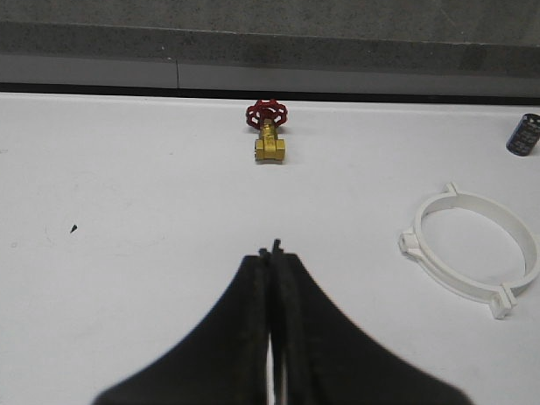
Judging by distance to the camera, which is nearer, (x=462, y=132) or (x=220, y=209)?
(x=220, y=209)

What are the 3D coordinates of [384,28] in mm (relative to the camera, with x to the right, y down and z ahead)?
(152, -231, 563)

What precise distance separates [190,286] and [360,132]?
0.31 metres

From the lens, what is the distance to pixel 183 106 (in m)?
0.57

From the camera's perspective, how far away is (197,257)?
0.41 meters

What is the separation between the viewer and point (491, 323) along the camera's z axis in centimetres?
38.3

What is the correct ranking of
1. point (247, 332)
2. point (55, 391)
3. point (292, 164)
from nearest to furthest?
point (247, 332) → point (55, 391) → point (292, 164)

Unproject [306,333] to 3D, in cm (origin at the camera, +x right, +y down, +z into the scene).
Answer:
(0.7, 2.4, 8.0)

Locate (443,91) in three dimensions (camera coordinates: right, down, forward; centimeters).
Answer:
(24.8, -15.9, 61.2)

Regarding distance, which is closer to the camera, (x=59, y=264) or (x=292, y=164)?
(x=59, y=264)

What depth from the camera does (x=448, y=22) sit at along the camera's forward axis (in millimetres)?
592

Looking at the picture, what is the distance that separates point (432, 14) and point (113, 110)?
1.521ft

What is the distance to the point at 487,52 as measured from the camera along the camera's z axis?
56.0cm

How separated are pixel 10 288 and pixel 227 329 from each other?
360mm

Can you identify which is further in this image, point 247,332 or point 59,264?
point 59,264

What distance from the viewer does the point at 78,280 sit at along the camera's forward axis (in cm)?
38.0

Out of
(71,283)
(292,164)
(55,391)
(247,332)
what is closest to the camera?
(247,332)

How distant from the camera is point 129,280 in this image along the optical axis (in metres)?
0.38

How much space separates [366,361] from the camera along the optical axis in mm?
71

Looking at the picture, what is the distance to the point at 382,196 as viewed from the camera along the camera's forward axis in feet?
1.58

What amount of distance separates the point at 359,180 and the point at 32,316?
0.35m

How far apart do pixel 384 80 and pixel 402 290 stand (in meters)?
0.32

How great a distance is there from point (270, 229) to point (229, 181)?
8.1 centimetres
